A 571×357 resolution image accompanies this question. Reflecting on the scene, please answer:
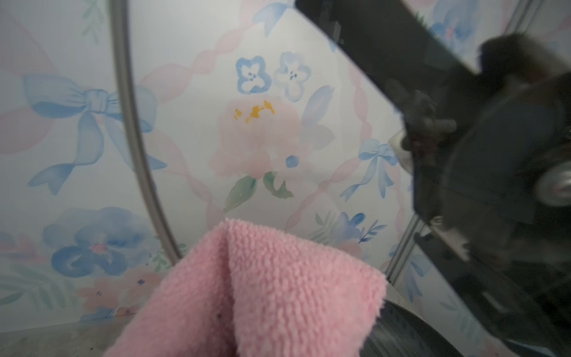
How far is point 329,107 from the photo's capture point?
419 millimetres

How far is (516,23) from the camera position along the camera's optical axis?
49.1 centimetres

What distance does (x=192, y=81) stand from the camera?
315 mm

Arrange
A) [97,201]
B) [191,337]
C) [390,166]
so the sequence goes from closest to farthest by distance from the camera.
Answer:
[191,337] → [97,201] → [390,166]

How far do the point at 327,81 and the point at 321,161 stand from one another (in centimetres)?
15.7

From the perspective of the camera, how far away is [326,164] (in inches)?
18.44

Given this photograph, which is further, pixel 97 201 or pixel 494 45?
pixel 97 201

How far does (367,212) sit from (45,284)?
2.292 ft

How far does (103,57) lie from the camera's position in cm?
26.8

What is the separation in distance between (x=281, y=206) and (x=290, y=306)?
0.41 meters

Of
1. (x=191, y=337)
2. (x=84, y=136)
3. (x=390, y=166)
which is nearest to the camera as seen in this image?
(x=191, y=337)

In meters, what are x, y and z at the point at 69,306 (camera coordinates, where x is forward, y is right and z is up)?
(0.364, -0.388, -0.213)

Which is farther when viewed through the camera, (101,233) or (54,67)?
(101,233)

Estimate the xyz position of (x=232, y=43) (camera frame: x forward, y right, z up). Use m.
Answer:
(0.317, -0.078, 0.206)

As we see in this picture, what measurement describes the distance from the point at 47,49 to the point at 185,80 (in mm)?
154

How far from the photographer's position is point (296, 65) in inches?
14.39

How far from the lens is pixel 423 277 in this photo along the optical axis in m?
0.65

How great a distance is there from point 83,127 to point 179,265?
342 mm

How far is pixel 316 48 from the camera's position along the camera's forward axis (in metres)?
0.37

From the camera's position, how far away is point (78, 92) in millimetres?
270

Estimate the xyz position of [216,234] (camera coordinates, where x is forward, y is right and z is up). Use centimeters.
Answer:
(7.4, -2.4, -1.8)

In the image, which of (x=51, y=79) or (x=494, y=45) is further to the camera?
(x=51, y=79)

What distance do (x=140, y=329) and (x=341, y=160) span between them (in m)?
0.47
